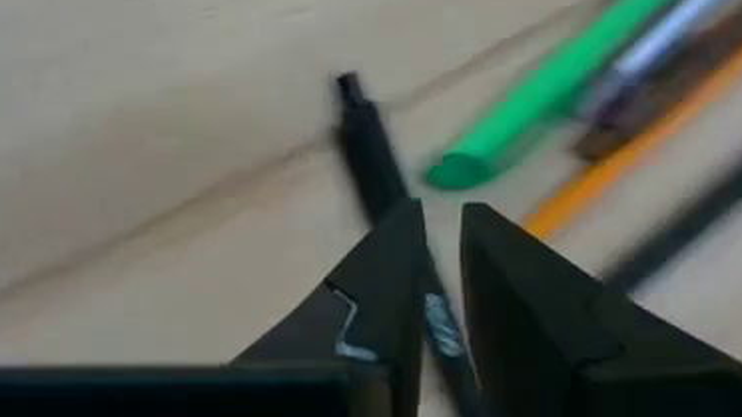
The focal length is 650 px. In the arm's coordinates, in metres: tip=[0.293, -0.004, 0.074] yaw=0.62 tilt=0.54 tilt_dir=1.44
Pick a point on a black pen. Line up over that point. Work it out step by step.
Black pen: at (370, 158)
Going straight down, the gripper lands at: (302, 192)
Offset right in the picture: about 0.018 m
Offset up in the picture: about 0.010 m
Picture right, in the arm's axes = (cos(yaw), sin(yaw)) = (cos(0.62), sin(0.62)) = (0.814, 0.581)
Picture up, in the arm's axes = (-sin(yaw), cos(yaw)) = (-0.581, 0.814)
Move = offset right * picture right + offset up * picture up = 0.018 * (0.814, 0.581) + 0.010 * (-0.581, 0.814) = (0.009, 0.019) m
New position = tip + move = (0.293, -0.004) + (0.009, 0.019) = (0.302, 0.015) m
Length of the move = sqrt(0.009^2 + 0.019^2) = 0.021 m
Lined up already (within 0.02 m)? 0.021 >= 0.02, so no
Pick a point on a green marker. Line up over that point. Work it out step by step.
Green marker: at (589, 50)
Going straight down, the gripper lands at: (302, 192)
Offset right in the picture: about 0.094 m
Offset up in the picture: about 0.046 m
Picture right, in the arm's axes = (cos(yaw), sin(yaw)) = (cos(0.62), sin(0.62)) = (0.814, 0.581)
Picture up, in the arm's axes = (-sin(yaw), cos(yaw)) = (-0.581, 0.814)
Move = offset right * picture right + offset up * picture up = 0.094 * (0.814, 0.581) + 0.046 * (-0.581, 0.814) = (0.050, 0.092) m
New position = tip + move = (0.293, -0.004) + (0.050, 0.092) = (0.343, 0.088) m
Length of the move = sqrt(0.050^2 + 0.092^2) = 0.105 m
Lined up already (within 0.02 m)? 0.105 >= 0.02, so no
